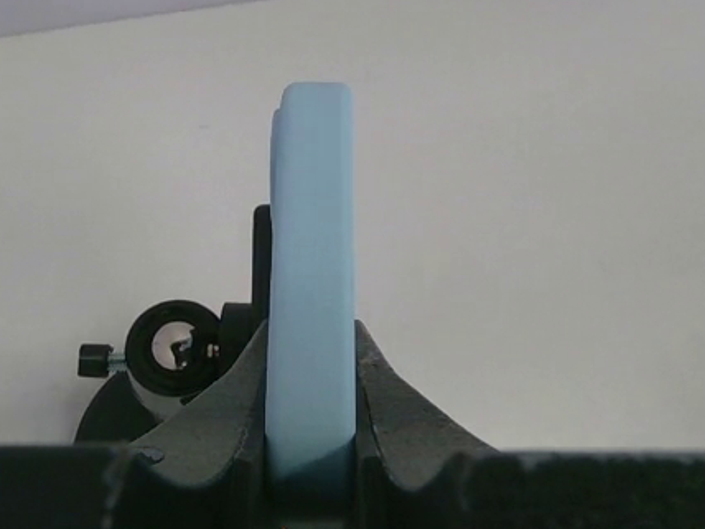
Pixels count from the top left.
Operator: From where this photo was taken, how far away is the surface at 432,381? [cm] Just the number.
Robot: 38.3
Operator: In this image, is the surface at 412,442 over 14 centimeters away from the camera? (Y/N)
Robot: N
Operator: How far into the scene is the surface at 294,139, counting from the camera? [cm] Just the number.
Robot: 11.1
Operator: Please verify whether the lens is less than 80 centimeters from the surface at 55,384. (Y/N)
Robot: Y
